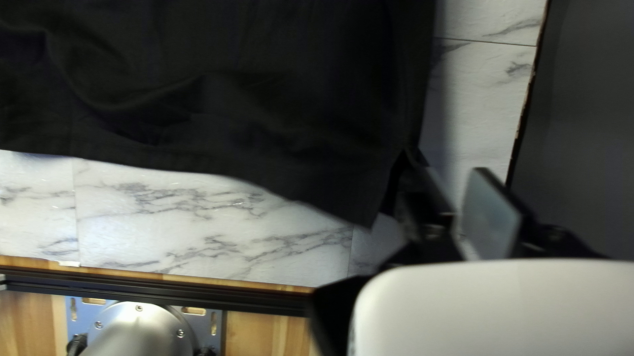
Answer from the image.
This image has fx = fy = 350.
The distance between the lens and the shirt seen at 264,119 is thirty-four centimetres.
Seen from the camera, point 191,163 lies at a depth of thirty-six centimetres.
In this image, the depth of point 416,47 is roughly thirty-two centimetres.
